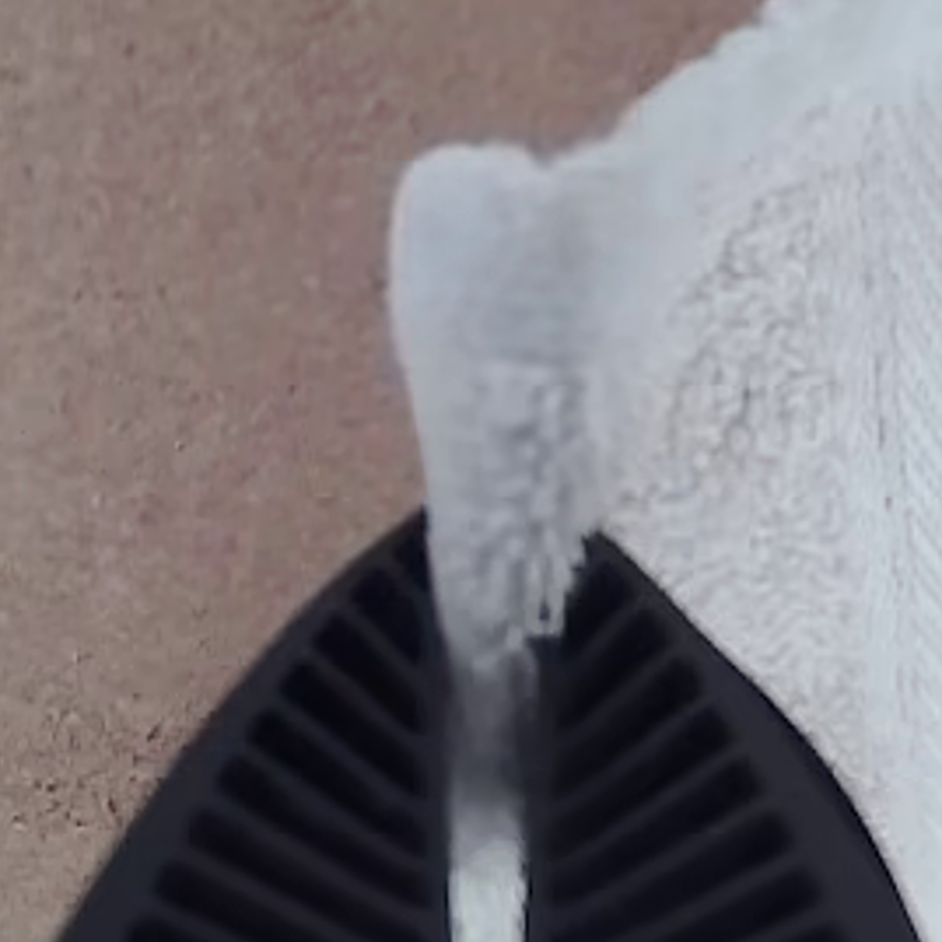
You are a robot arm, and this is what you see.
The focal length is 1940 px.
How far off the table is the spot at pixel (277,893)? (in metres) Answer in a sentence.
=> Its height is 0.150 m.
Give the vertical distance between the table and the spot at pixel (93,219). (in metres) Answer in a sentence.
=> It's 0.000 m up.
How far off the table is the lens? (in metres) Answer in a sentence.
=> The camera is at 0.236 m.
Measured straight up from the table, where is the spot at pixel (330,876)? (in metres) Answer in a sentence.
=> It's 0.150 m up.
